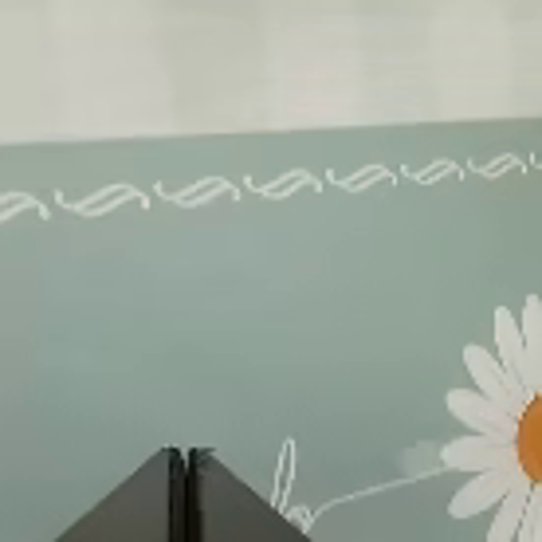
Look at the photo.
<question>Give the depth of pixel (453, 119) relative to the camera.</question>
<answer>39 cm</answer>
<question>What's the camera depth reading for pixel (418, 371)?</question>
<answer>37 cm</answer>
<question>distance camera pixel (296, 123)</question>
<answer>34 cm</answer>
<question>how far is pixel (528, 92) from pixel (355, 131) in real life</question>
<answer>10 cm</answer>
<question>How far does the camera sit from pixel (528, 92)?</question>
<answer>41 cm</answer>
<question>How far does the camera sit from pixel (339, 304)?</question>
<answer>35 cm</answer>
